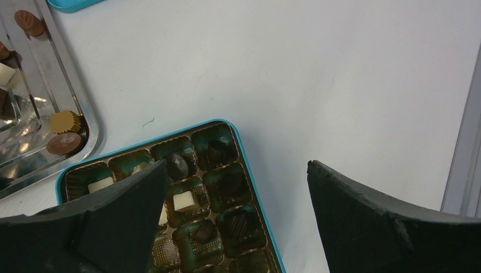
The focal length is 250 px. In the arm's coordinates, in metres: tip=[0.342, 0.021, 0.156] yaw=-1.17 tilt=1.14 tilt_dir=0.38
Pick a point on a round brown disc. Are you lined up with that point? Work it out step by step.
Round brown disc: pixel (66, 143)
Spot straight below the gripper: (234, 180)
Error right in the image: about -0.196 m
Error up in the image: about 0.043 m
Image right, in the arm's axes = (cos(yaw), sin(yaw)) = (cos(-1.17), sin(-1.17)) = (0.390, -0.921)
Image up, in the arm's axes = (-sin(yaw), cos(yaw)) = (0.921, 0.390)
Move = error right * image right + error up * image up = -0.196 * (0.390, -0.921) + 0.043 * (0.921, 0.390) = (-0.037, 0.197) m
Target = tip + move = (0.342, 0.021) + (-0.037, 0.197) = (0.305, 0.218) m
Distance to move = sqrt((-0.037)^2 + 0.197^2) = 0.200 m
Lined up (within 0.02 m)? 0.200 >= 0.02, so no
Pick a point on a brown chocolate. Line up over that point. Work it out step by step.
Brown chocolate: pixel (30, 24)
Spot straight below the gripper: (234, 180)
Error right in the image: about -0.266 m
Error up in the image: about 0.202 m
Image right, in the arm's axes = (cos(yaw), sin(yaw)) = (cos(-1.17), sin(-1.17)) = (0.390, -0.921)
Image up, in the arm's axes = (-sin(yaw), cos(yaw)) = (0.921, 0.390)
Move = error right * image right + error up * image up = -0.266 * (0.390, -0.921) + 0.202 * (0.921, 0.390) = (0.082, 0.324) m
Target = tip + move = (0.342, 0.021) + (0.082, 0.324) = (0.424, 0.345) m
Distance to move = sqrt(0.082^2 + 0.324^2) = 0.334 m
Already lined up (within 0.02 m)? 0.334 >= 0.02, so no
